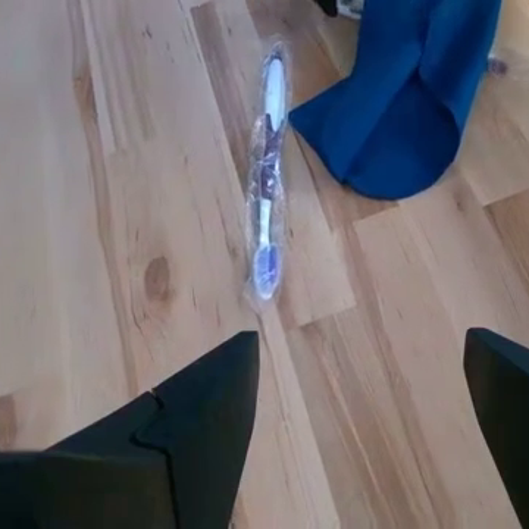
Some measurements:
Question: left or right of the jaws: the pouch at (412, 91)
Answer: Right.

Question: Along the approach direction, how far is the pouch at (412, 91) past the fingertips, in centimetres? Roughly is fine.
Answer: Approx. 22 centimetres.

